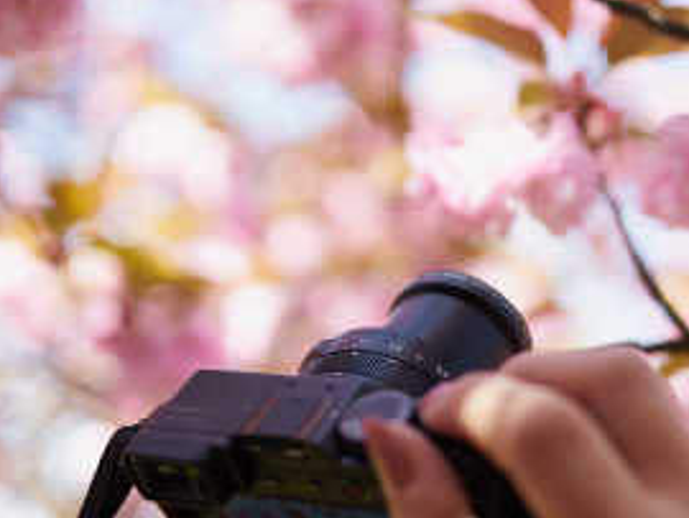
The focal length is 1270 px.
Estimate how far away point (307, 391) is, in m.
0.265
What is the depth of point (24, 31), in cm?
43.6
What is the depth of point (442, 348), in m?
0.309
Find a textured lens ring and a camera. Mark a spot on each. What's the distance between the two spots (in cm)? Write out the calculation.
Textured lens ring: pixel (475, 299), depth: about 32.0 cm
Camera: pixel (322, 481), depth: about 25.8 cm
Offset across the image: about 5.1 cm
Depth offset = 32.0 - 25.8 = 6.2 cm
Total distance = sqrt(offset across the image^2 + depth offset^2) = sqrt(5.1^2 + 6.2^2) = 8.0 cm
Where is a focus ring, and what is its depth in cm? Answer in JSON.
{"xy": [373, 371], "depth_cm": 29.3}
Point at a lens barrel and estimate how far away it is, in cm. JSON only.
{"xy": [427, 335], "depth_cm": 31.1}
